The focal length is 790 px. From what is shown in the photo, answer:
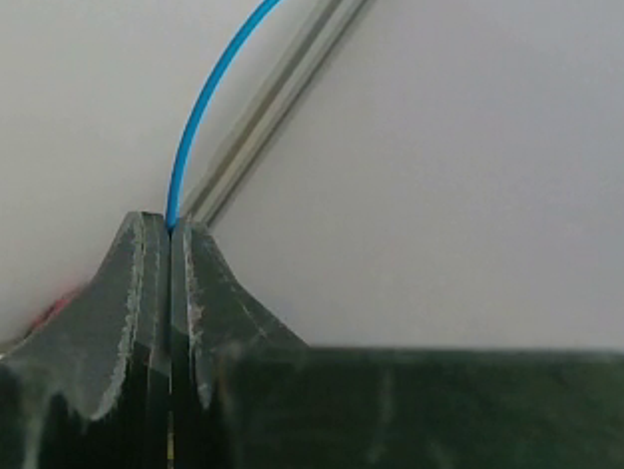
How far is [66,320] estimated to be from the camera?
0.091m

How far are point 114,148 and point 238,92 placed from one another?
4.89 inches

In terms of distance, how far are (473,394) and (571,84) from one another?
0.597 m

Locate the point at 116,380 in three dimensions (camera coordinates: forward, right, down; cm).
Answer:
(7.2, -1.8, 1.3)

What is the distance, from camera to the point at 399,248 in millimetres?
678

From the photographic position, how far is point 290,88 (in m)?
0.695

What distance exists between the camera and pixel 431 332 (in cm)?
66.9

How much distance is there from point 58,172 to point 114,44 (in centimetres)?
12.4

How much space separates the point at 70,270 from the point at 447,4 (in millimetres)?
409

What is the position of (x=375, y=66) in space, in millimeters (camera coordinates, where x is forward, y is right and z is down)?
(674, 54, -143)

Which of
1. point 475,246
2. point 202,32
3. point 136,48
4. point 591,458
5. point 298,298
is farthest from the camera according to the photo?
point 298,298

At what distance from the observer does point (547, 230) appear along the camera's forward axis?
0.612 m

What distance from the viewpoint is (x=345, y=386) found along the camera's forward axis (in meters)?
0.035

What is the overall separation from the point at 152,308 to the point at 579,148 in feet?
1.769

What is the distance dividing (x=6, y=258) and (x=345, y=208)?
0.969 feet

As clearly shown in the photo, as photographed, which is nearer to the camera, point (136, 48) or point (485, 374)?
point (485, 374)

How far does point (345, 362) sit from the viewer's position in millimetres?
35

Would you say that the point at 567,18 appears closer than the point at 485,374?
No

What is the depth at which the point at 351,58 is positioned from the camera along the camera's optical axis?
685 mm

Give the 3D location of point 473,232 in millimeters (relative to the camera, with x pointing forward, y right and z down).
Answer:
(641, 123, -3)

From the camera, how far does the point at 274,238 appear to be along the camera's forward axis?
2.444 feet

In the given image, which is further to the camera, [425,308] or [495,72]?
[425,308]

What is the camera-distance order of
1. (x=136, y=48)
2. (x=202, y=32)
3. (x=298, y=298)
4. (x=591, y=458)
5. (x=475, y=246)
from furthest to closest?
(x=298, y=298) > (x=475, y=246) > (x=202, y=32) > (x=136, y=48) > (x=591, y=458)
